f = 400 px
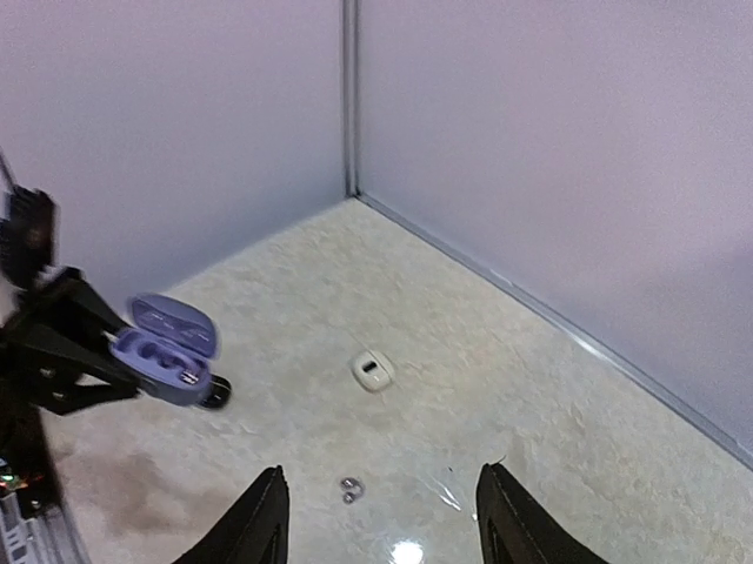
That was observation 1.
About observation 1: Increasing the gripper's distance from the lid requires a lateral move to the right.
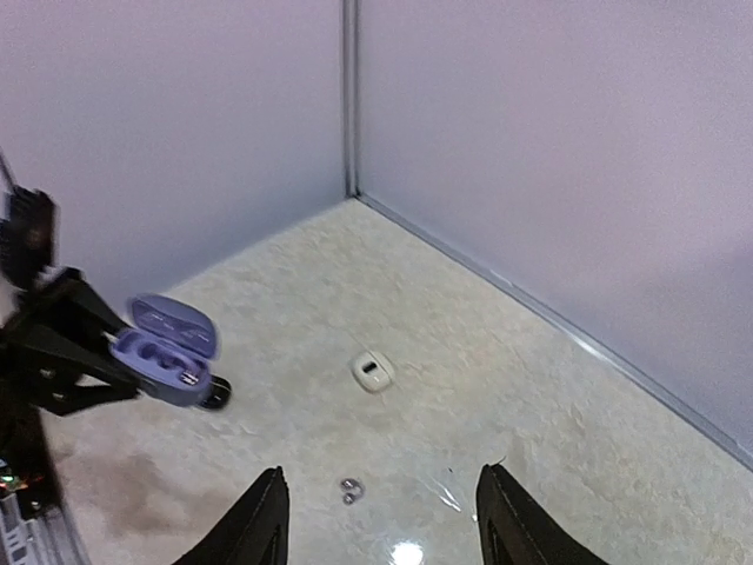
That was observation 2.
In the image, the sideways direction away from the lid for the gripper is right.
